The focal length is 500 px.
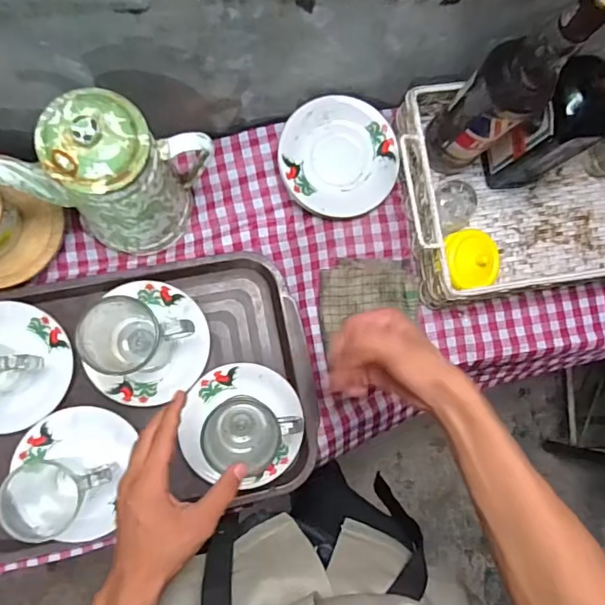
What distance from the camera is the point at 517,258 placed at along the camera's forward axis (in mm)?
643

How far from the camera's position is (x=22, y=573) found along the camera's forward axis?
1.157 metres

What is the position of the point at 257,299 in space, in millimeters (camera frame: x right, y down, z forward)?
(-57, -4, 636)

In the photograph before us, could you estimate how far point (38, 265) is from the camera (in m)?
0.590

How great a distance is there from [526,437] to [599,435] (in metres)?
0.177

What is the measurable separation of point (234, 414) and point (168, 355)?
114 millimetres

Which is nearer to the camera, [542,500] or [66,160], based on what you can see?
[542,500]

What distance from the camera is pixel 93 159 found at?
0.441 metres

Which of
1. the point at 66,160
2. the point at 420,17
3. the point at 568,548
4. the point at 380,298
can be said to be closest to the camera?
the point at 568,548

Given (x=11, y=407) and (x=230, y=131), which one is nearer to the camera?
(x=11, y=407)

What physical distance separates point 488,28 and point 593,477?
4.123 feet

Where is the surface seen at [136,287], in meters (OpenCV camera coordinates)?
(-0.201, -0.018, 0.606)

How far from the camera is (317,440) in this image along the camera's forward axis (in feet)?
2.014

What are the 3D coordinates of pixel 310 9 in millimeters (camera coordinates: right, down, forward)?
(7, -270, 463)

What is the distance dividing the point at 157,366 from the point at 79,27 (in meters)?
0.359

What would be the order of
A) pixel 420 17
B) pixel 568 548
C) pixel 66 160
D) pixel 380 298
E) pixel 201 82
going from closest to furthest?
pixel 568 548, pixel 66 160, pixel 420 17, pixel 201 82, pixel 380 298

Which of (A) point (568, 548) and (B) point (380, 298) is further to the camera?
(B) point (380, 298)

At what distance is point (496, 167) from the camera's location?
0.622 metres

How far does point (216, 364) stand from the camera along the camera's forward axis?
0.625 m

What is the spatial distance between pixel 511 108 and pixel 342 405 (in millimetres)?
380

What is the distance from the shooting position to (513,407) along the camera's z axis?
138.3 centimetres

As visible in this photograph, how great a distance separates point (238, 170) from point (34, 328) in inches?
12.27

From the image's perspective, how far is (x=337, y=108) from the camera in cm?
61.4
